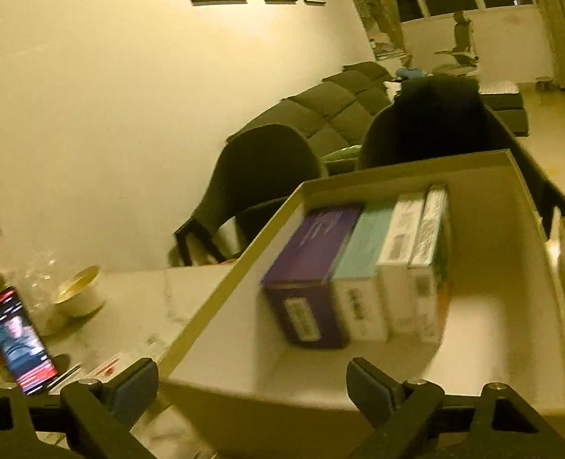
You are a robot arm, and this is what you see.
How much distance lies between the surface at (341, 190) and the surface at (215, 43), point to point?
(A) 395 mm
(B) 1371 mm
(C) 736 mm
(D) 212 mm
(B)
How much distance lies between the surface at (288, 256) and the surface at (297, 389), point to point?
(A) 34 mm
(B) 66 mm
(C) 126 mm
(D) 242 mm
(C)
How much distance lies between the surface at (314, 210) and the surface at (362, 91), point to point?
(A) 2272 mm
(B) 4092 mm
(A)
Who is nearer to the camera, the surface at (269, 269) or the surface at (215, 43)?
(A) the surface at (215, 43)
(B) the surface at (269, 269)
(B)
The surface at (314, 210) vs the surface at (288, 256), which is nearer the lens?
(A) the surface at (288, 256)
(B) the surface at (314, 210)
(A)
